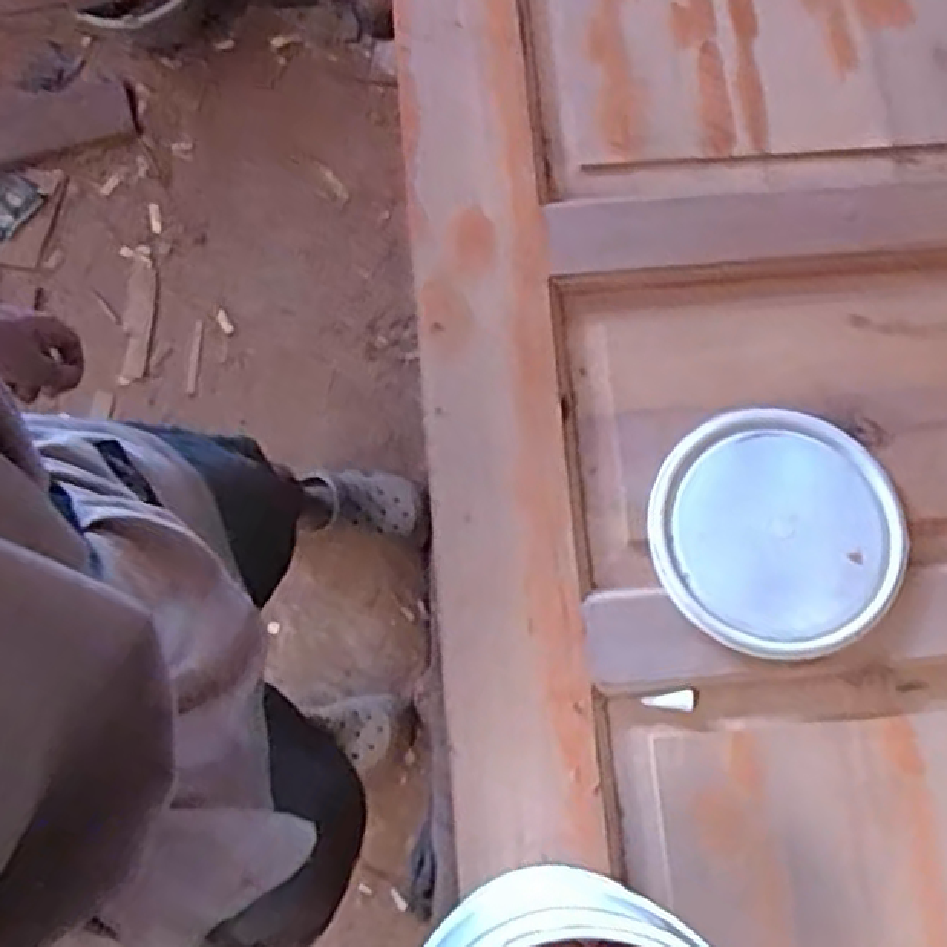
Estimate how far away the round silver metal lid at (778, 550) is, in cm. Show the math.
Edge pixels: (646, 537), (909, 538)
True span ≈ 18.6 cm
Apparent span = √((909 − 646)² + (538 − 537)²) = 263 px
Focal length ≈ 970 px
Distance = focal length × true span ÷ apparent span = 970 × 18.6 ÷ 263 = 68.6 cm
